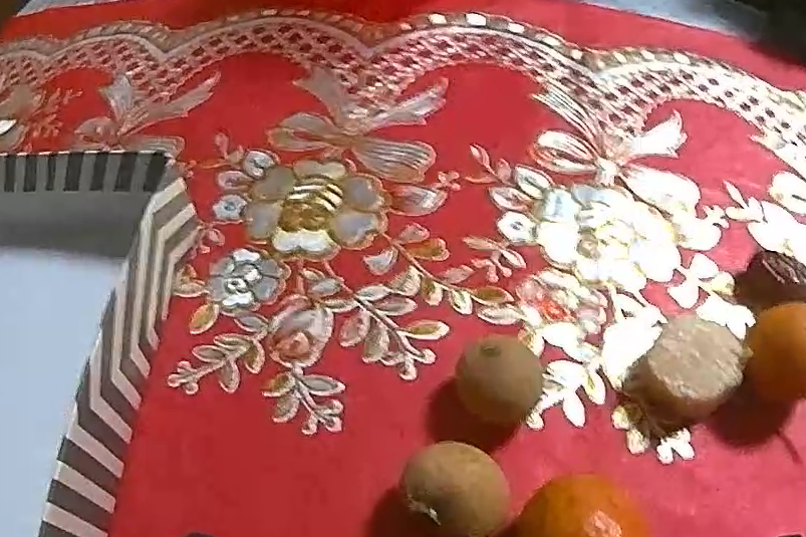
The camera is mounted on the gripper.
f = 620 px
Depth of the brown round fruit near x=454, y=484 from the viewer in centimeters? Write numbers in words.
Fifteen centimetres

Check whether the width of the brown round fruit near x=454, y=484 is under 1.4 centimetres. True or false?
False

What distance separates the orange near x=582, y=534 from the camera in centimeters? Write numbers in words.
Fourteen centimetres

